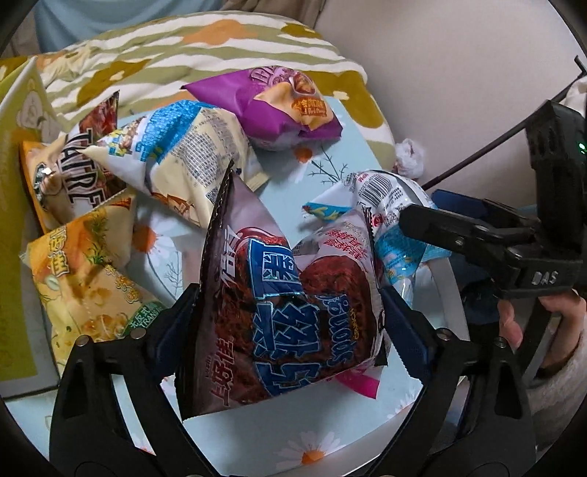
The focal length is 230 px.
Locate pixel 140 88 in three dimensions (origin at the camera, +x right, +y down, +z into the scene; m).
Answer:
(-0.385, -0.349, 0.394)

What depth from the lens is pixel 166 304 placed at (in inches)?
5.50

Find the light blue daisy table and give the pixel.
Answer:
(323,422)

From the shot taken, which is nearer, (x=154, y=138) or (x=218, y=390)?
(x=218, y=390)

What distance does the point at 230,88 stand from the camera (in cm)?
15.2

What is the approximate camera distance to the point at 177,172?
118 millimetres

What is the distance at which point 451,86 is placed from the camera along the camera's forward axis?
0.484 metres

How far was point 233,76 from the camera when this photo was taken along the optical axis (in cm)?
15.6

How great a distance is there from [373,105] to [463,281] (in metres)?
0.527

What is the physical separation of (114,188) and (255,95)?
12.5cm

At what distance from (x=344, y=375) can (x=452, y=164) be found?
731mm

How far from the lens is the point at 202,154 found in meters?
0.117

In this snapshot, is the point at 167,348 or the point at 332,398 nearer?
the point at 167,348

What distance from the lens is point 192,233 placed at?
16.3 cm

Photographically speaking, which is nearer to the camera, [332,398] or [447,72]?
[332,398]

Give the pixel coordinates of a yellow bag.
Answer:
[84, 275]

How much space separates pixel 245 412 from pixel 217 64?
0.747 meters

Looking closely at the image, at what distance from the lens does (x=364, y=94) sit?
569 mm

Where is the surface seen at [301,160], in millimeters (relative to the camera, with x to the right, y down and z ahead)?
(9, -66, 220)
